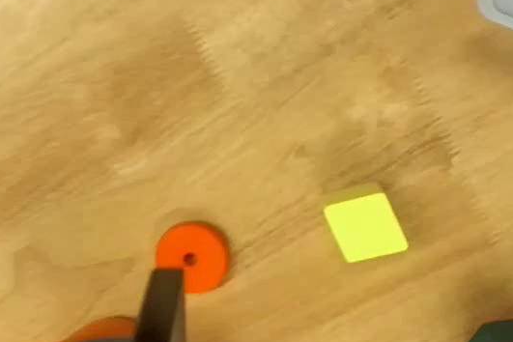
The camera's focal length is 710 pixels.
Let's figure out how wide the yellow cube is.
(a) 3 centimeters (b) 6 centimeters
(a) 3 centimeters
